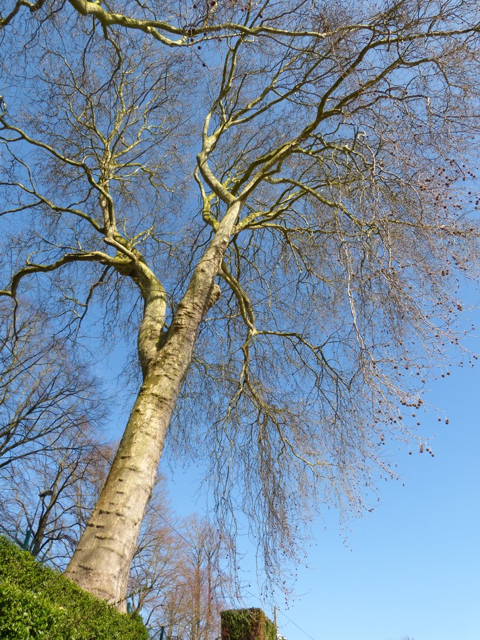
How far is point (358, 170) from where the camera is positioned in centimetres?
433

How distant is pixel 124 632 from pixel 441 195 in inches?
151

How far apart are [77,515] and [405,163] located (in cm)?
1451

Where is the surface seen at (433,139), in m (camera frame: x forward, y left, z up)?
(4.03, -1.64, 1.53)

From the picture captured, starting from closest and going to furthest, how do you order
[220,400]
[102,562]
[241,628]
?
[102,562]
[220,400]
[241,628]

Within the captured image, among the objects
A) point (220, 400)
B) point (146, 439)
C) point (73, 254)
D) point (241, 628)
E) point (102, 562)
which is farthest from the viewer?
point (241, 628)

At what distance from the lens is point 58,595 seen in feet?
8.05

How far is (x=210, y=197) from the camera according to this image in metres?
7.89

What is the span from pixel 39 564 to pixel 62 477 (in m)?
13.5

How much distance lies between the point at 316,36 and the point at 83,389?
34.3 feet

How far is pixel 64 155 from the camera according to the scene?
7.06m

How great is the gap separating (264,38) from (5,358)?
22.2ft

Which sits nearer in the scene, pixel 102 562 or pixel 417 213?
pixel 102 562

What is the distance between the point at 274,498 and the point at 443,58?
5.02 metres

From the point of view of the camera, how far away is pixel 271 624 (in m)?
11.1

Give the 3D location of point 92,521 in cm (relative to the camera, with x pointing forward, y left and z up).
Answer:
(367, 114, -156)

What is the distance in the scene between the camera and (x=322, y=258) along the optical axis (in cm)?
755

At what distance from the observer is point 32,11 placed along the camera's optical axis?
4.66 meters

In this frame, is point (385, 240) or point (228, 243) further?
point (228, 243)

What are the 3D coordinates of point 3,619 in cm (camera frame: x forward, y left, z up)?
(178, 89, -113)

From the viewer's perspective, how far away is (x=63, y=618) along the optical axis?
6.97 feet

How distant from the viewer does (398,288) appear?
3.36 m

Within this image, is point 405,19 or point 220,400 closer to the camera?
point 405,19
